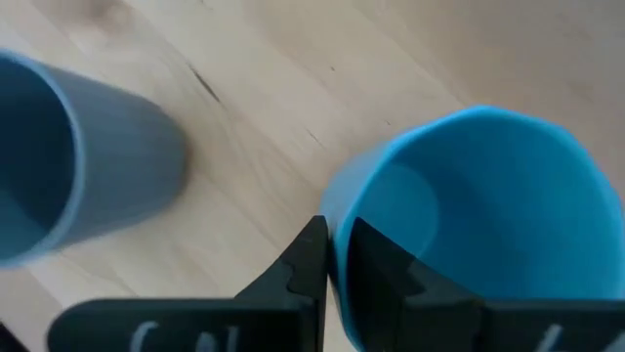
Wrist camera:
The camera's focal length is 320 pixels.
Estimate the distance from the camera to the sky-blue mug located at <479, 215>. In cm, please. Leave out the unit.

14.1

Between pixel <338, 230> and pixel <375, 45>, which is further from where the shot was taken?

pixel <375, 45>

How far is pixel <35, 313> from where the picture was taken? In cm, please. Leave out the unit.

22.7

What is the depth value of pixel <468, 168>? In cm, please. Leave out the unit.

13.3

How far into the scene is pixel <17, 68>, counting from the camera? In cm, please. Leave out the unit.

13.2

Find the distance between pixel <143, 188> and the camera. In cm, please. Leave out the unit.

16.5

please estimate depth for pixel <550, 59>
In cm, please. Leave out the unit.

17.9

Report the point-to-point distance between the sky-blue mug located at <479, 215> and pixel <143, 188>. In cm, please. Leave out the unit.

16.6

